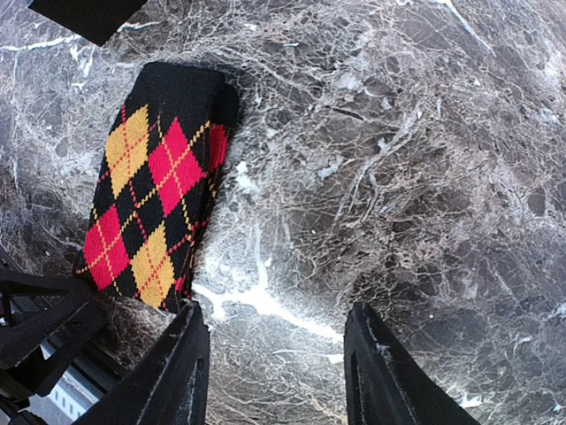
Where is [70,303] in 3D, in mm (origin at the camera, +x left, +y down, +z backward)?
(128, 56, -155)

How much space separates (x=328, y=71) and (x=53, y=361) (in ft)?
0.817

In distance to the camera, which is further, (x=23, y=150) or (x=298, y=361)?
(x=23, y=150)

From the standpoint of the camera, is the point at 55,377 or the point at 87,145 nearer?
the point at 55,377

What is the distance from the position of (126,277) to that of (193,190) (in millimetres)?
73

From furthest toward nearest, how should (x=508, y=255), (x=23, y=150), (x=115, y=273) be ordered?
(x=23, y=150), (x=115, y=273), (x=508, y=255)

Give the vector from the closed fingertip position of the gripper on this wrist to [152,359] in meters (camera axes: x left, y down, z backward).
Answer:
(0.025, -0.001, 0.028)

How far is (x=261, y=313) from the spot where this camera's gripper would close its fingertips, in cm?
9.3

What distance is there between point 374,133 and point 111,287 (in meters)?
0.182

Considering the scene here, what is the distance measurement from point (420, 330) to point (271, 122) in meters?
0.146

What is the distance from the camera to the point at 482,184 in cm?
14.1

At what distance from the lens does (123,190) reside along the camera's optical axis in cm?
16.7

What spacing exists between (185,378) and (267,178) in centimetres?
11.8

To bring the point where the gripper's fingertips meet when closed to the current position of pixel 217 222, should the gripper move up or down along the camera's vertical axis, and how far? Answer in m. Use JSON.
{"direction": "up", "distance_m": 0.025}

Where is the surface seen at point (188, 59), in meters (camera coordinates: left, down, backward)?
(0.054, -0.097, -0.170)

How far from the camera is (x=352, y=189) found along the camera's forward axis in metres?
0.156

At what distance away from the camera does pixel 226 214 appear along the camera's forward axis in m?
0.170

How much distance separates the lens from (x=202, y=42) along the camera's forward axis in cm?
16.8

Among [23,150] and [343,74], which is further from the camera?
[23,150]

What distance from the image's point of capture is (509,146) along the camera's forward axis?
5.33 inches

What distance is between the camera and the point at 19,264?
0.216 meters

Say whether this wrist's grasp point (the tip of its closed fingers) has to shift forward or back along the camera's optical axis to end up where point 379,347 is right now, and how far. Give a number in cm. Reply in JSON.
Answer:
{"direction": "back", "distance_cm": 2.4}

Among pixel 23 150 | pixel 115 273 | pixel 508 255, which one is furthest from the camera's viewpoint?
pixel 23 150

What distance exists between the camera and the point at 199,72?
14.4 cm

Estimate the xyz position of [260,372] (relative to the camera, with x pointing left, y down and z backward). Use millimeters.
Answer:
(9, 99, -172)

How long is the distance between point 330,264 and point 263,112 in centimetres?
9.1

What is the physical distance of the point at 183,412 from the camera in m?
0.063
